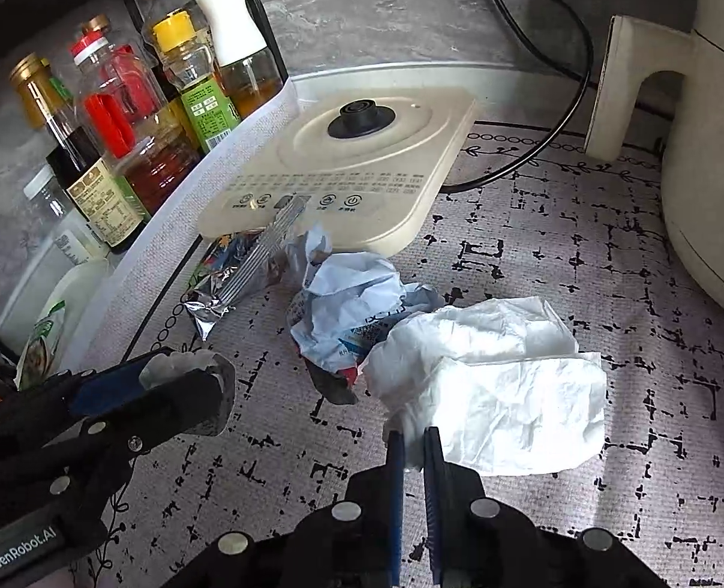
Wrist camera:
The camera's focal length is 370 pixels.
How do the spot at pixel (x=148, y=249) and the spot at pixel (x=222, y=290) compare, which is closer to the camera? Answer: The spot at pixel (x=222, y=290)
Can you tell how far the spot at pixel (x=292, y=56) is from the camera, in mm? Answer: 349 millimeters
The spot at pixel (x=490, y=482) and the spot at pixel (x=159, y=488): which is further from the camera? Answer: The spot at pixel (x=159, y=488)
